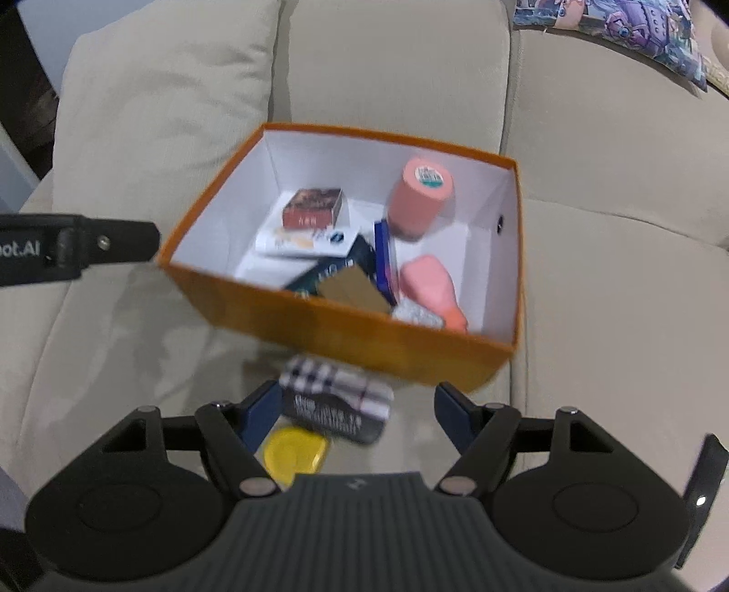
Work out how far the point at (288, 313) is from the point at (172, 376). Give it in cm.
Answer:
17.5 centimeters
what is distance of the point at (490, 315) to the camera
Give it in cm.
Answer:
31.0 centimeters
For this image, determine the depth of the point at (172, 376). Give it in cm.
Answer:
33.1 centimeters
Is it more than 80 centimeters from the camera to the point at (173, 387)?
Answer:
no
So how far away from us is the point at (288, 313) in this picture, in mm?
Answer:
271 millimeters
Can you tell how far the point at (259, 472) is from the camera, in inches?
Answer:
2.4 inches
